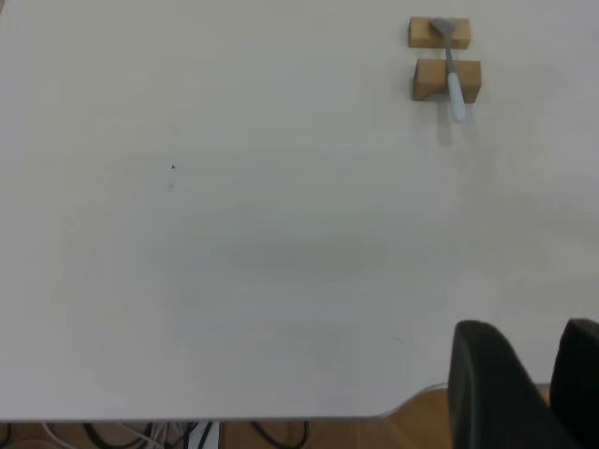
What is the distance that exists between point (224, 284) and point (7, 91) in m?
0.323

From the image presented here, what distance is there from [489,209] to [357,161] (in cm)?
13.2

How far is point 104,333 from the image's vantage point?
0.500 m

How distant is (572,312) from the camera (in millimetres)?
495

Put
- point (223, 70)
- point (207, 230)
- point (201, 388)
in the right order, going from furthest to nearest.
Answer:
point (223, 70), point (207, 230), point (201, 388)

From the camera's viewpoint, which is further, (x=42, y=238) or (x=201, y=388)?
(x=42, y=238)

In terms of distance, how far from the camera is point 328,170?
1.830 feet

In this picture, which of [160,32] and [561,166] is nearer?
[561,166]

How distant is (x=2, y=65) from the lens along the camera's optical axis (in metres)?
0.621

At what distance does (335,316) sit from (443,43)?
31.9 centimetres

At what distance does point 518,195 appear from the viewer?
54.1cm

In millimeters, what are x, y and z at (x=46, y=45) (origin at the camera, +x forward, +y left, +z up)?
(630, 282, 203)

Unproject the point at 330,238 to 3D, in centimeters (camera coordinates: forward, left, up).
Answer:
(52.9, -2.3, -0.6)

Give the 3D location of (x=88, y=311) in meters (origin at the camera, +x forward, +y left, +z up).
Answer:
(0.508, 0.191, -0.070)

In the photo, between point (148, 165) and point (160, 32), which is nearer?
point (148, 165)

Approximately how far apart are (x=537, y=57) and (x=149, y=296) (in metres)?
0.460

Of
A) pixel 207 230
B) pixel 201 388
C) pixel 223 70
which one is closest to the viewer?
pixel 201 388

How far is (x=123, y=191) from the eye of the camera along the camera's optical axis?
0.555 meters

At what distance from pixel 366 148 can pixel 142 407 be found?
31.3 cm

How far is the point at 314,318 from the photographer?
0.499m

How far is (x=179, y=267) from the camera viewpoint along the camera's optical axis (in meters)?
0.522

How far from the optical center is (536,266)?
0.513 m

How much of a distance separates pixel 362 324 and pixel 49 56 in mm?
441
